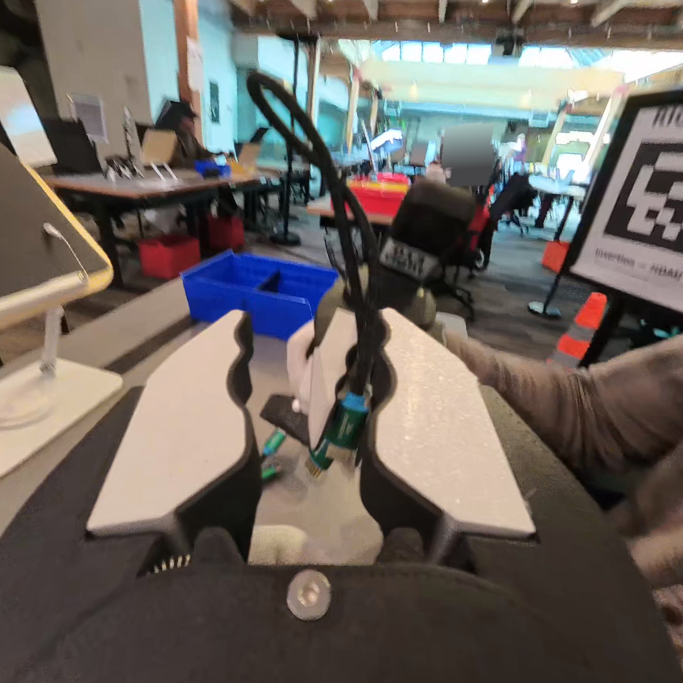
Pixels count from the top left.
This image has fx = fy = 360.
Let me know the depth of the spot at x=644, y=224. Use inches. 25.2 inches
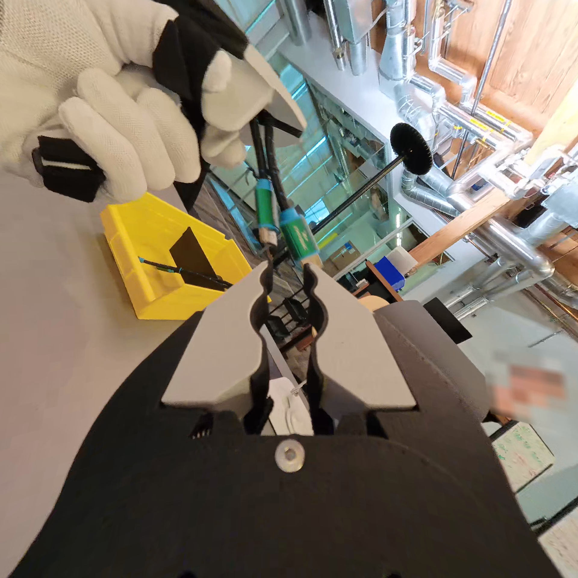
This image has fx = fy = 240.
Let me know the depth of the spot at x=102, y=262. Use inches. 15.1 inches
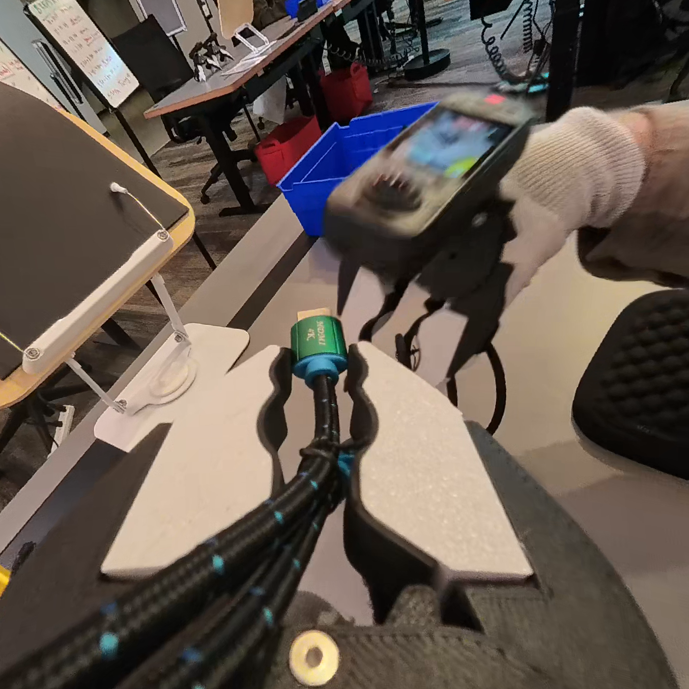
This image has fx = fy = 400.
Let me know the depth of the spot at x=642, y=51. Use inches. 92.8 inches
